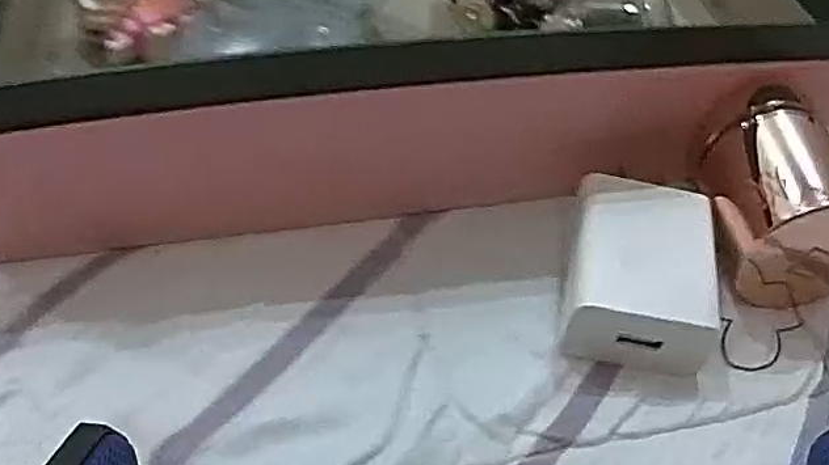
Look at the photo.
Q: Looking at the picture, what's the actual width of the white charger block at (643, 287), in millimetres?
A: 41 millimetres
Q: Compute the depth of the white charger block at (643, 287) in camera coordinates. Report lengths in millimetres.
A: 202 millimetres
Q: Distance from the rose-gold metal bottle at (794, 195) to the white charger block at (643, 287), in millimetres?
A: 50 millimetres
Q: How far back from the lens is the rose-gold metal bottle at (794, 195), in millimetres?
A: 206 millimetres
